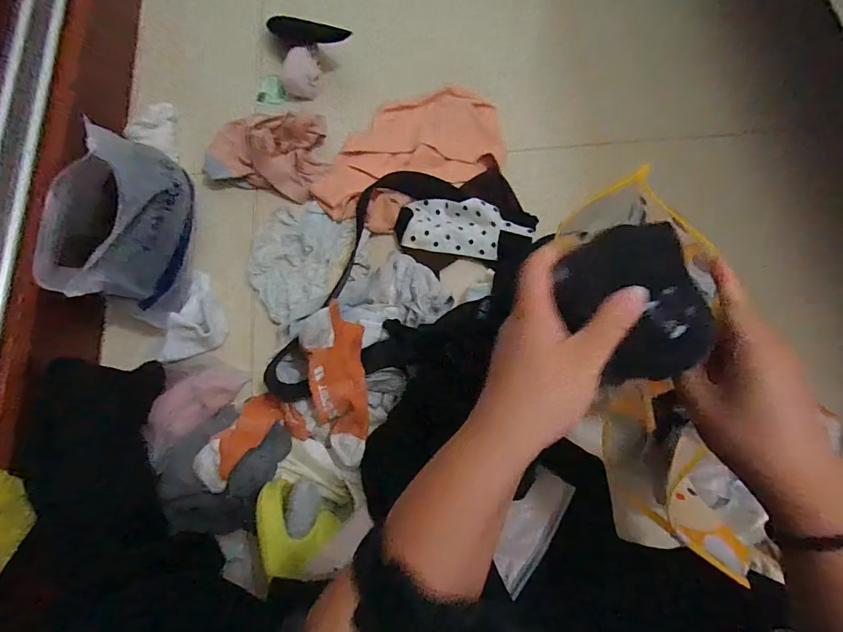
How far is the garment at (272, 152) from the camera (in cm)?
55.8
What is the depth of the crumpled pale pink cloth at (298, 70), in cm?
60.3
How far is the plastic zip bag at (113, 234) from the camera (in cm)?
45.9
